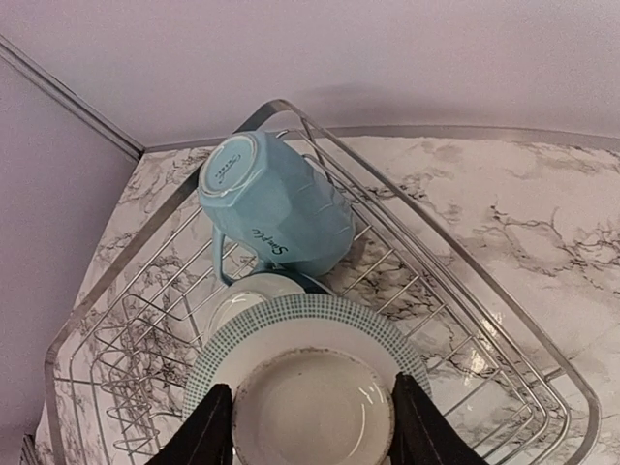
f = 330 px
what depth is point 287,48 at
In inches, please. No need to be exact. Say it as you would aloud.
twelve inches
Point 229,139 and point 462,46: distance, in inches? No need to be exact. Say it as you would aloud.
eight inches
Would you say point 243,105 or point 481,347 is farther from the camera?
point 243,105
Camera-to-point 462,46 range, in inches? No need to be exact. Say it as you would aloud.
nine inches
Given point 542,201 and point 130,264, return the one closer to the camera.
point 542,201
